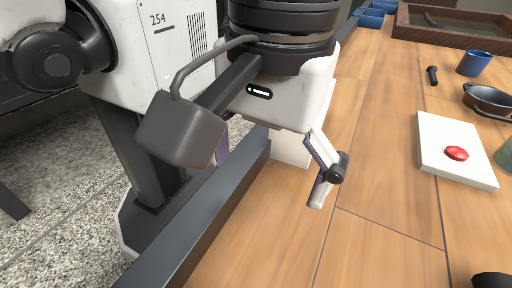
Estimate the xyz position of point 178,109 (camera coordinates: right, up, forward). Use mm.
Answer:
(-28, 12, 81)

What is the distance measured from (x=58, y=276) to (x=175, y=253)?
117.7 cm

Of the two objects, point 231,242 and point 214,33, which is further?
point 214,33

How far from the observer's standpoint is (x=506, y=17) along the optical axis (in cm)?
116.4

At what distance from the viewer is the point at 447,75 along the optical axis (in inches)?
26.30

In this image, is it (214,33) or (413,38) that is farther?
(413,38)

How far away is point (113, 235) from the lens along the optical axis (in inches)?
43.88

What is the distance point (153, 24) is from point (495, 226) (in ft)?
2.00

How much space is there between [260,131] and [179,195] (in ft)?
2.54

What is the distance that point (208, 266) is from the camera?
241 millimetres

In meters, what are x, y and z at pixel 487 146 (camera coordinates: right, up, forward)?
(0.429, -0.005, 0.419)

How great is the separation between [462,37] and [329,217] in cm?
100.2

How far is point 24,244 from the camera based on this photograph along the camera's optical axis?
1064 millimetres

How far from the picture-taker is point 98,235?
3.646ft

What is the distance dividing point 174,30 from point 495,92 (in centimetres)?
74.9

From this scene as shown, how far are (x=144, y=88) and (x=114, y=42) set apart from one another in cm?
10.2

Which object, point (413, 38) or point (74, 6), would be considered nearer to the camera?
point (74, 6)

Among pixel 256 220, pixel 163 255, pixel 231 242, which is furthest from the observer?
pixel 256 220

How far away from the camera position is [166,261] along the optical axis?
8.10 inches

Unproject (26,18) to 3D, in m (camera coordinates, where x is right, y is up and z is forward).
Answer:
(-0.270, 0.148, 0.266)

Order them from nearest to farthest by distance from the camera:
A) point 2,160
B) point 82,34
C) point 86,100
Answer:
point 82,34 → point 2,160 → point 86,100

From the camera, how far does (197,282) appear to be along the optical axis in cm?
22.9

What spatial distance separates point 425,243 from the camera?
0.27m
